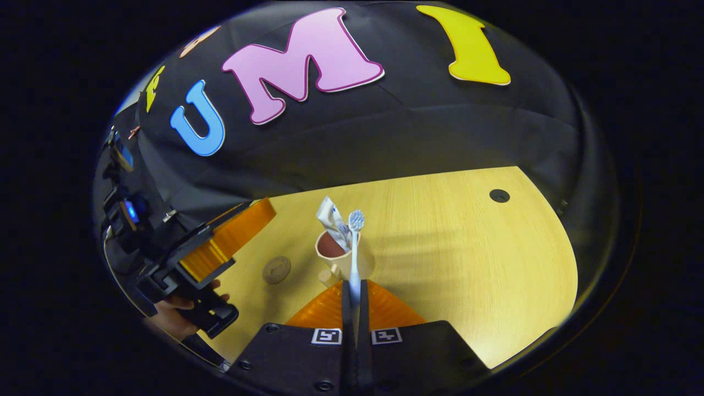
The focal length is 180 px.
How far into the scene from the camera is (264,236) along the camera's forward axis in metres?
0.527

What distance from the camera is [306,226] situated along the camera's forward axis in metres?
0.495

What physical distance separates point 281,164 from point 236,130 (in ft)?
0.671

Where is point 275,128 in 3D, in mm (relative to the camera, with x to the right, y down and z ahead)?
(-207, -232, 412)

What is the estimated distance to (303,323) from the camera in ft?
0.223

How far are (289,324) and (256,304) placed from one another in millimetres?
362

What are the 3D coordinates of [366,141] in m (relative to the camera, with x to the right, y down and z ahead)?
(0.038, -0.180, 0.430)

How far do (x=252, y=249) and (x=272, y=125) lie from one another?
0.428 meters

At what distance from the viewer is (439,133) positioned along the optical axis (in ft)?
1.214

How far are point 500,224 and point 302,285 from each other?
0.438 m

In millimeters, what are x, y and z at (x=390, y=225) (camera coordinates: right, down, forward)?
(87, 56, 386)

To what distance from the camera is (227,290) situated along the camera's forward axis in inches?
14.11

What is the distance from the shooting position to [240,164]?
0.542 metres

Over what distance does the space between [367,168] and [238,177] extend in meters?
0.510

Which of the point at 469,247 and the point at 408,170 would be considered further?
the point at 408,170

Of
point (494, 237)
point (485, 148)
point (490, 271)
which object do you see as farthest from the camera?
point (485, 148)

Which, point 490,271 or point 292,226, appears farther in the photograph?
point 292,226

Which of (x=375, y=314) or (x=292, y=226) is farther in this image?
(x=292, y=226)

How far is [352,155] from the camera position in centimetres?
47.8

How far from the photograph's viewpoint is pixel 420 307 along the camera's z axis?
21.4 centimetres

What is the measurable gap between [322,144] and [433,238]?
1.246 feet

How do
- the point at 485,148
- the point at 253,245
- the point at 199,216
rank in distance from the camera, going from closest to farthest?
the point at 485,148
the point at 253,245
the point at 199,216

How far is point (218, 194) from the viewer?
2.332 feet
